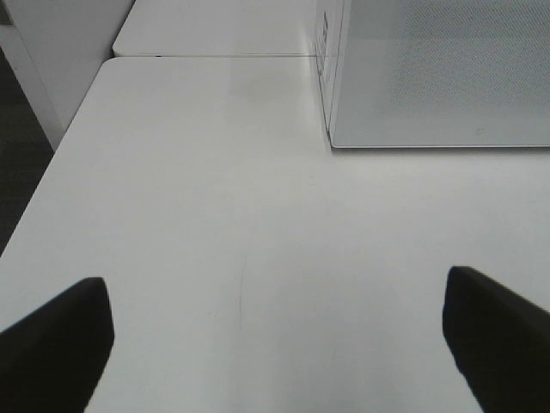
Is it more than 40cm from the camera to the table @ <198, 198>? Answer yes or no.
Yes
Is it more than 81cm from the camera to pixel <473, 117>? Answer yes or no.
No
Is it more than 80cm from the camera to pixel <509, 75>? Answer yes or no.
No
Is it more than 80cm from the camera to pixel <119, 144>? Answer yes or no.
No
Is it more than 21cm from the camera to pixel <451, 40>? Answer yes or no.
Yes
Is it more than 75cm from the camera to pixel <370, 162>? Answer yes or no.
No
